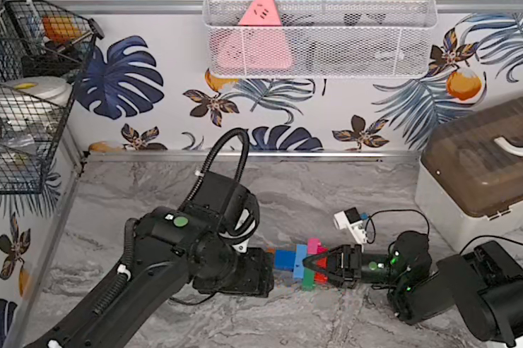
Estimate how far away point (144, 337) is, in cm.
95.1
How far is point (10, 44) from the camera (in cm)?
95.2
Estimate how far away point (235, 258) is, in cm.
71.6
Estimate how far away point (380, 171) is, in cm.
121.8
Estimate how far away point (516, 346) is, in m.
0.672
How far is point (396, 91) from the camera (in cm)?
114.1
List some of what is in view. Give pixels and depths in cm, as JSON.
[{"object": "pink triangle object", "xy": [259, 42], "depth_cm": 91.9}]
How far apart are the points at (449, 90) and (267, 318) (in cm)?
62.1
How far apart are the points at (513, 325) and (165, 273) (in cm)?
43.9
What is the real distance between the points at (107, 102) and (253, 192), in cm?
38.0
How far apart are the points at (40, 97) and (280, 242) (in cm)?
51.8
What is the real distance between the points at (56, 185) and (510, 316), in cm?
99.1
